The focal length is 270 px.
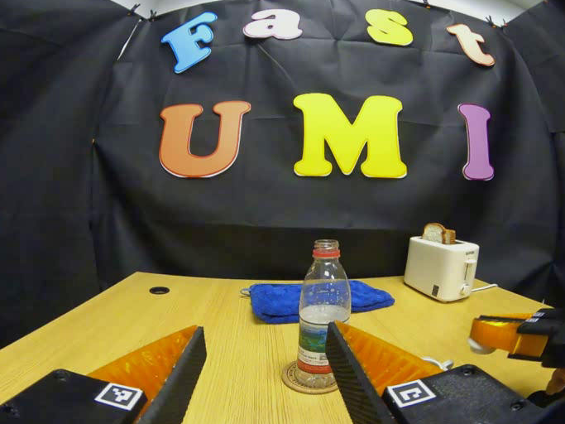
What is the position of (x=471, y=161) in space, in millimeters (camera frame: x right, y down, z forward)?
(601, -187, 672)

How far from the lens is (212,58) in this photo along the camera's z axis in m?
0.762

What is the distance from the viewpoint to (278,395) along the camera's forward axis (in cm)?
24.7

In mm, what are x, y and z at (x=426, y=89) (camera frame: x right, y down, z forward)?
(494, -473, 716)

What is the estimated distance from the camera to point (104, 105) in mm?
714

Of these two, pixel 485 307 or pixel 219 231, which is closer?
pixel 485 307

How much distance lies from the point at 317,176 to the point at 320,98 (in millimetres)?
274

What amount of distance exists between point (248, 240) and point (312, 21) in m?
0.927

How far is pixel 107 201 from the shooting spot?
0.725 m

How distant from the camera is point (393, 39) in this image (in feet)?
2.395

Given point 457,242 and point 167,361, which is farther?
point 457,242

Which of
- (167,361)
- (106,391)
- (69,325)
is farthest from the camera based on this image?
(69,325)

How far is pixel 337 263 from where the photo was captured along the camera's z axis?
272mm

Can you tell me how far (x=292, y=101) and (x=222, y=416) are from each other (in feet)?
2.719

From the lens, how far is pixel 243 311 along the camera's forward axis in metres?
0.502

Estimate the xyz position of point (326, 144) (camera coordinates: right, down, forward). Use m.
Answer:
(0.126, -0.218, 0.724)

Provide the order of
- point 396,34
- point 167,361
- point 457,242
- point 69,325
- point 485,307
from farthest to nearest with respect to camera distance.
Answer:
point 396,34 > point 457,242 > point 485,307 > point 69,325 > point 167,361

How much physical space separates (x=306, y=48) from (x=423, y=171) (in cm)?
59.3

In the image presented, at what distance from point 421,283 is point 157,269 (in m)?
0.766

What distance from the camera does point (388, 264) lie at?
28.88 inches

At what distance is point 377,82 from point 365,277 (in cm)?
69.8

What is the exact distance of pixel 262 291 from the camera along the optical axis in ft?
1.814
